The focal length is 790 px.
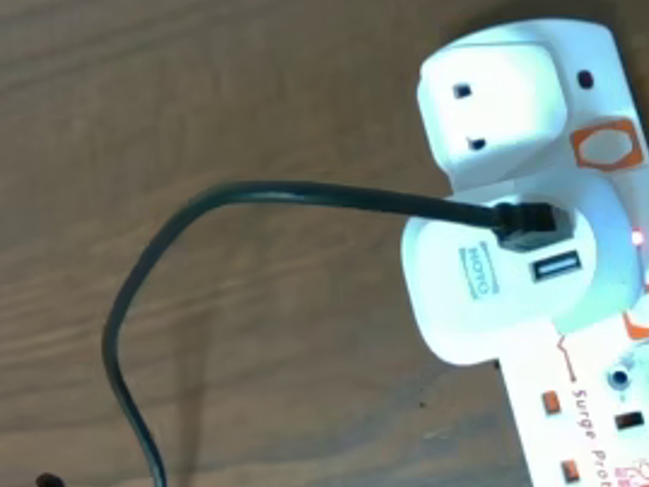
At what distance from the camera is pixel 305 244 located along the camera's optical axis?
0.315 meters

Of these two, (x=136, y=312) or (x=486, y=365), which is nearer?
(x=486, y=365)

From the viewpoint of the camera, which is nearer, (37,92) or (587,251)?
(587,251)

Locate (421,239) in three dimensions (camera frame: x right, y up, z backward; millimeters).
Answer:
(30, 1, -235)

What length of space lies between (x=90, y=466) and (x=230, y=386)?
2.88 inches

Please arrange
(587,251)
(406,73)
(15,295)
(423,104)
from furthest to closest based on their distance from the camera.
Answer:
1. (15,295)
2. (406,73)
3. (423,104)
4. (587,251)

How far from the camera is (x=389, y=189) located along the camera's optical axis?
0.303 meters

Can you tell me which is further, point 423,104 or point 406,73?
point 406,73

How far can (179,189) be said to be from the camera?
0.339 meters

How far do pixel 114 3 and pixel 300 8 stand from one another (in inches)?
3.48

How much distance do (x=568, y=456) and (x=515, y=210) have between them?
8.8 cm

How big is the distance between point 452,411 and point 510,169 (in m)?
0.094

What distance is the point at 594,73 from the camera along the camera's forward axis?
0.822ft

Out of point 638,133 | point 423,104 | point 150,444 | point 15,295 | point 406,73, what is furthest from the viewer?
point 15,295

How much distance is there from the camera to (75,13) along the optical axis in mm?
367

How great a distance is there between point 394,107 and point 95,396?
175 millimetres

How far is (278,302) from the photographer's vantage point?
1.042 feet

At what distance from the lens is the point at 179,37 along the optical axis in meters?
0.345

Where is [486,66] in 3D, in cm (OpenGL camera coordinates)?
(5.5, 6.0, -26.0)

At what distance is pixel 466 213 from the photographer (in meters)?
0.213

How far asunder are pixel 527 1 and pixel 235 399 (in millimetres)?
193

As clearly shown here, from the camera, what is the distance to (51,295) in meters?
0.359

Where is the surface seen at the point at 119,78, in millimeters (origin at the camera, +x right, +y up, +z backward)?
(-86, 71, -355)
